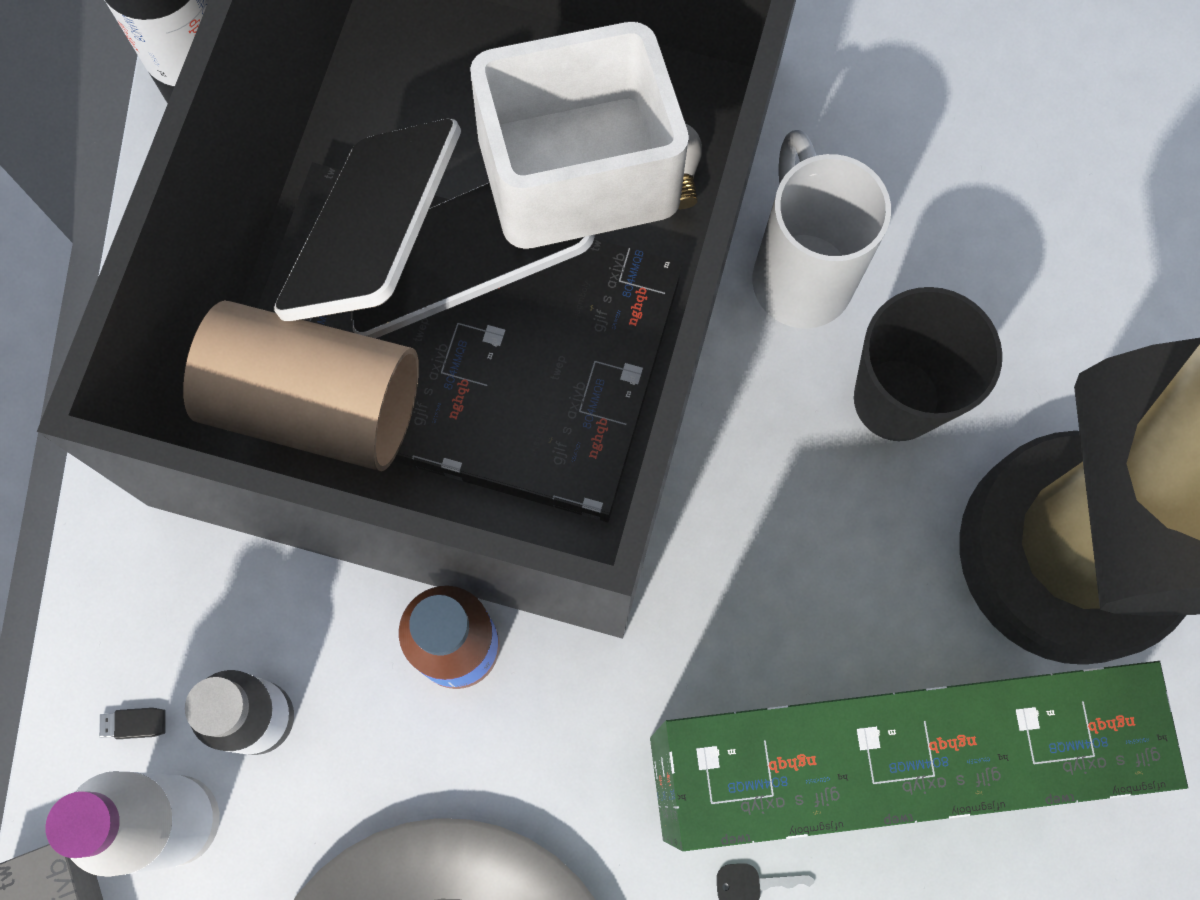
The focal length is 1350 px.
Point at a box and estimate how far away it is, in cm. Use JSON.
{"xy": [915, 756], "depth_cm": 61.5}
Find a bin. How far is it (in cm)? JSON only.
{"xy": [575, 124], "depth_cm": 77.5}
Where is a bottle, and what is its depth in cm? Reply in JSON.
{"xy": [239, 713], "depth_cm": 69.5}
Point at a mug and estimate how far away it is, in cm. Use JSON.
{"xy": [301, 384], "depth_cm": 70.2}
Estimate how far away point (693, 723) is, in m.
0.618
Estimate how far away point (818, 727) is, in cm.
61.8
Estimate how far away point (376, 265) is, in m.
0.710
